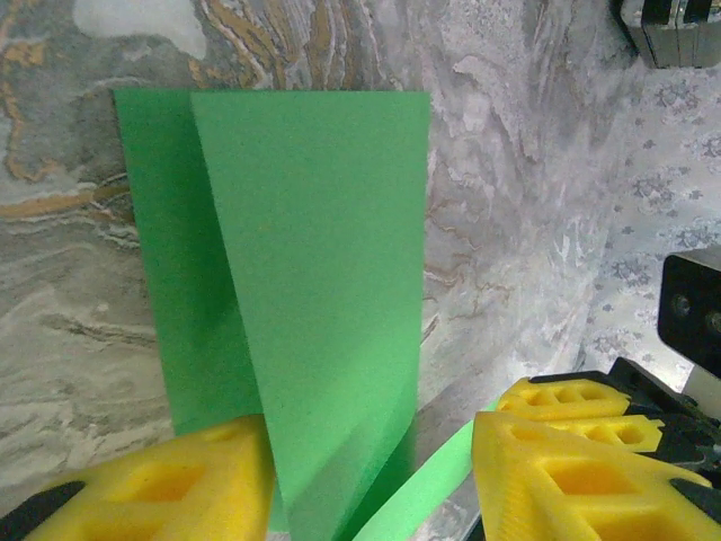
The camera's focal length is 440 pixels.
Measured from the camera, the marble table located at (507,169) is 218 millimetres away.
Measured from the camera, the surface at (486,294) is 236 millimetres away.
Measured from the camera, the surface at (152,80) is 74 millimetres away.
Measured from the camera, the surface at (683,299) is 180 millimetres away.
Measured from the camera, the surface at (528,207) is 261 millimetres away.
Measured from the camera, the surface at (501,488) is 77 millimetres away.
